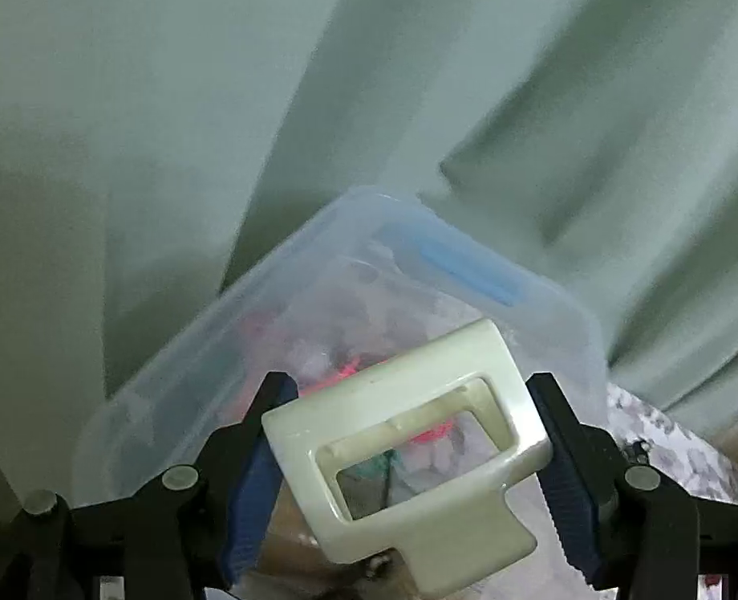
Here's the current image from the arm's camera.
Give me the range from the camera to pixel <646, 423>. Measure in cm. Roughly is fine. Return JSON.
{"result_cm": 53}

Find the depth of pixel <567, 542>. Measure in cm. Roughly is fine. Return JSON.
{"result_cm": 8}

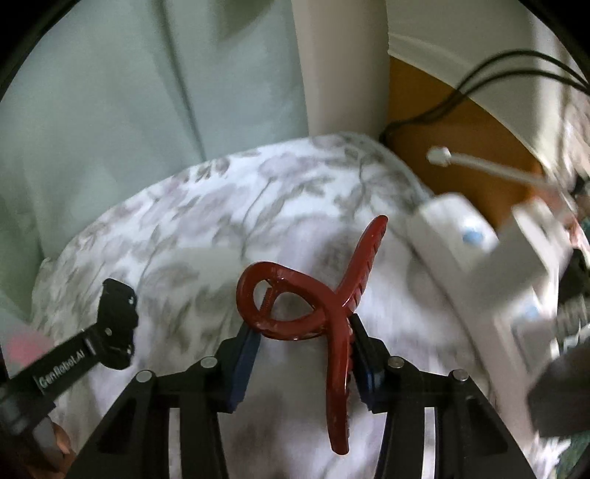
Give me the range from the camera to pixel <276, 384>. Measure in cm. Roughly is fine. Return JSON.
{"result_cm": 11}

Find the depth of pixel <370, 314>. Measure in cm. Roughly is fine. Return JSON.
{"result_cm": 12}

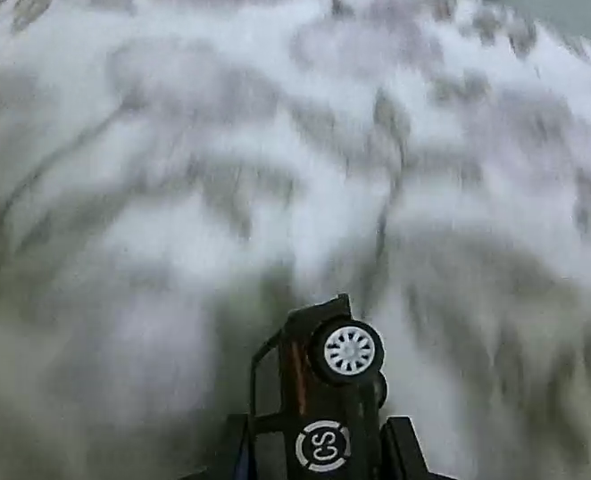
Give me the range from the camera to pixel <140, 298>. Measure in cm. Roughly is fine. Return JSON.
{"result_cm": 13}

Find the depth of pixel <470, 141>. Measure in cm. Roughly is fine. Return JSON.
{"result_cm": 19}

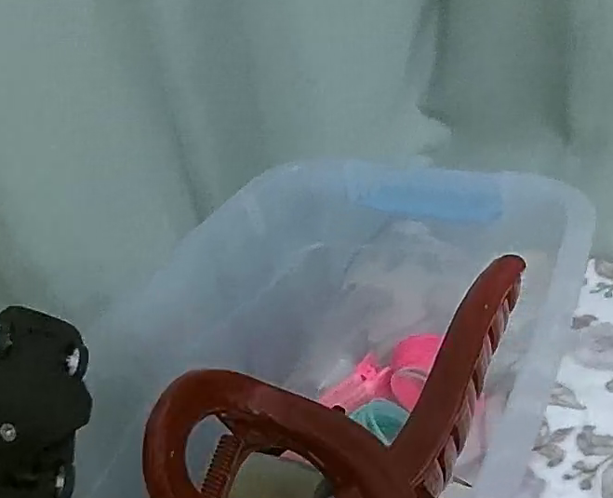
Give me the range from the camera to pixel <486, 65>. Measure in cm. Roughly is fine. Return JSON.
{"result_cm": 43}

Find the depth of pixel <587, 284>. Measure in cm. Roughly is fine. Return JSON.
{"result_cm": 45}

